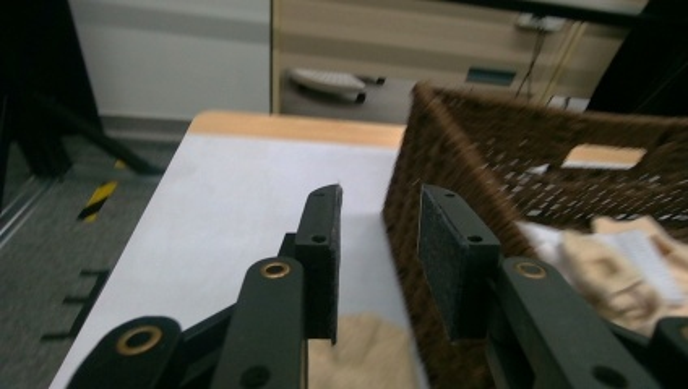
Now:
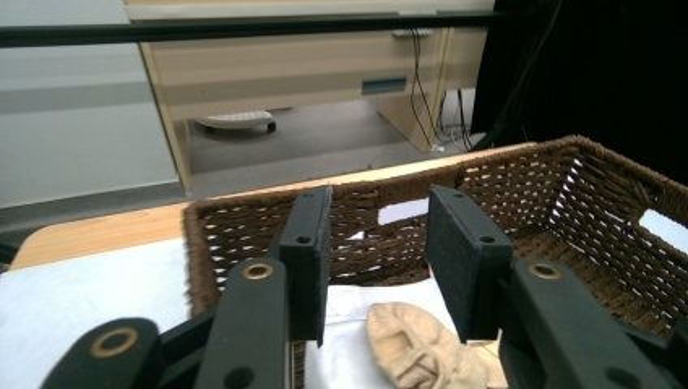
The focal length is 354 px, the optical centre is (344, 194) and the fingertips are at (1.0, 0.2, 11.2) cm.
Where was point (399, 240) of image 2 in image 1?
[578, 187]
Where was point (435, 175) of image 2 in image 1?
[644, 125]
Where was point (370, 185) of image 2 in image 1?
[580, 116]
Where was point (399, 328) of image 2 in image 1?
[602, 256]
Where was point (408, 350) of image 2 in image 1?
[616, 277]
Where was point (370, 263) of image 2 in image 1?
[537, 204]
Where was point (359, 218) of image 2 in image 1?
[552, 148]
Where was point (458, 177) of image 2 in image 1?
[663, 134]
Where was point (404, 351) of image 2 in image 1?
[612, 277]
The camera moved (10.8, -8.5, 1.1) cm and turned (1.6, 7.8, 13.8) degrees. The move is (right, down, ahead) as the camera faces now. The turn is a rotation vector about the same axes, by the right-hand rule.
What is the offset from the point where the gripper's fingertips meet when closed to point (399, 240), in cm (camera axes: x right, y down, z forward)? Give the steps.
Same point in image 1: (578, 187)
Lens distortion: small
Corrected for the turn = (578, 187) rotated by (-1.6, -7.8, -13.8) degrees = (508, 151)
Shift in x = 508 − 399 = 109 px
Pixels from centre = 508 − 344 = 164 px
Depth = (focal length × move right − pixels from centre × move ahead) ÷ shift = (354 × 10.8 − 164 × 1.1) ÷ 109 = (3823.2 − 180.4) ÷ 109 = 3642.8 ÷ 109 = 33.4 cm
Right of the camera = (x − centre x) × depth ÷ focal length = (399 − 344) × 33.4 ÷ 354 = 5.2 cm
Down from the camera = (y − centre y) × depth ÷ focal length = (240 − 194) × 33.4 ÷ 354 = 4.3 cm
From the fingertips = (right, down, depth) − fingertips = (5.2, 4.3, 33.4) − (1.0, 0.2, 11.2) = (4.2, 4.1, 22.2) cm
Would closing now pinch that exact spot? no
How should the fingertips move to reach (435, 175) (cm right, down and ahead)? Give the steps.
Same point in image 1: (644, 125)
Lens distortion: small
Corrected for the turn = (644, 125) rotated by (-1.6, -7.8, -13.8) degrees = (547, 84)
Shift in x = 547 − 435 = 112 px
Pixels from centre = 547 − 344 = 203 px
Depth = (focal length × move right − pixels from centre × move ahead) ÷ shift = (354 × 10.8 − 203 × 1.1) ÷ 112 = (3823.2 − 223.3) ÷ 112 = 3599.9 ÷ 112 = 32.1 cm
Right of the camera = (x − centre x) × depth ÷ focal length = (435 − 344) × 32.1 ÷ 354 = 8.3 cm
Down from the camera = (y − centre y) × depth ÷ focal length = (175 − 194) × 32.1 ÷ 354 = -1.7 cm
From the fingertips = (right, down, depth) − fingertips = (8.3, -1.7, 32.1) − (1.0, 0.2, 11.2) = (7.3, -1.9, 20.9) cm
Would closing now pinch that exact spot? no
